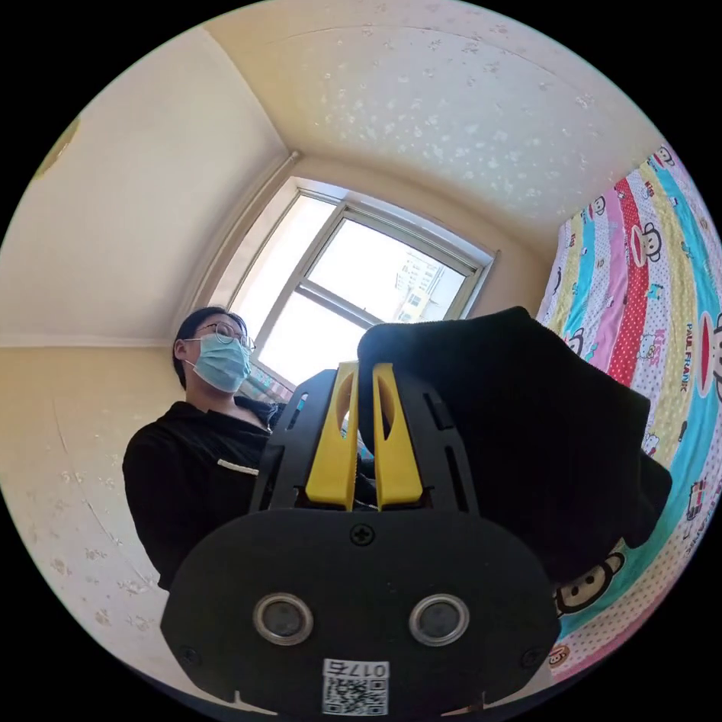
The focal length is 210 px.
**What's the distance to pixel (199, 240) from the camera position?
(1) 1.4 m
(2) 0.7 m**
(1)

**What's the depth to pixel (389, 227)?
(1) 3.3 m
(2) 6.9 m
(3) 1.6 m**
(3)

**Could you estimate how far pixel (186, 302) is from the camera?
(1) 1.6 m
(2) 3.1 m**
(1)

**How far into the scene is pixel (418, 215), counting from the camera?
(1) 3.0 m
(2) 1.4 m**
(2)

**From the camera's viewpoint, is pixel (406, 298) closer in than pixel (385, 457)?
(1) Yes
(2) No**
(2)

